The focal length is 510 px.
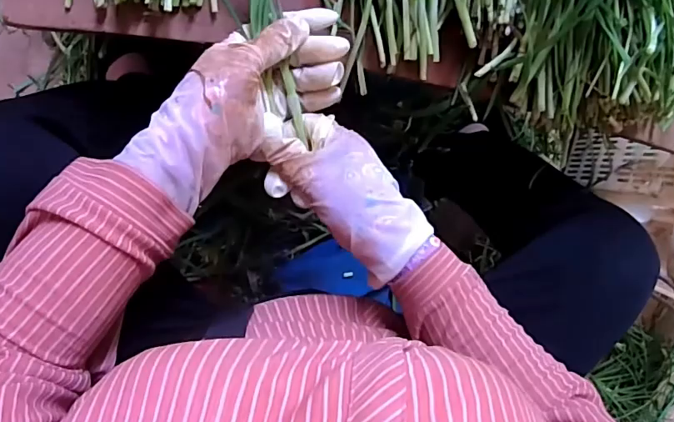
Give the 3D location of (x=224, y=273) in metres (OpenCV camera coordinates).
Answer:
(-0.157, 0.089, 0.703)

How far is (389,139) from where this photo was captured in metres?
0.767

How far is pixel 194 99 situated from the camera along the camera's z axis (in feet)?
1.017

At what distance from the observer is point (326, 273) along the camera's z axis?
595 millimetres

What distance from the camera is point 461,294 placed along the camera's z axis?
1.128ft

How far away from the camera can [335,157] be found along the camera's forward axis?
35.8 cm

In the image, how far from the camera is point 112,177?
0.968 ft

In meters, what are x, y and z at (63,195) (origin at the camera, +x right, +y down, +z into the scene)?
(-0.168, -0.009, 0.284)

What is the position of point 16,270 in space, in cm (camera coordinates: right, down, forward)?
(-19.0, 3.6, 26.1)

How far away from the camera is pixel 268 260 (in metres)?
0.692

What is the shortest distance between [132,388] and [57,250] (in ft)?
0.367

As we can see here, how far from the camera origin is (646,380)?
40.20 inches

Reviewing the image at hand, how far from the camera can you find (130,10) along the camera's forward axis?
37.8cm
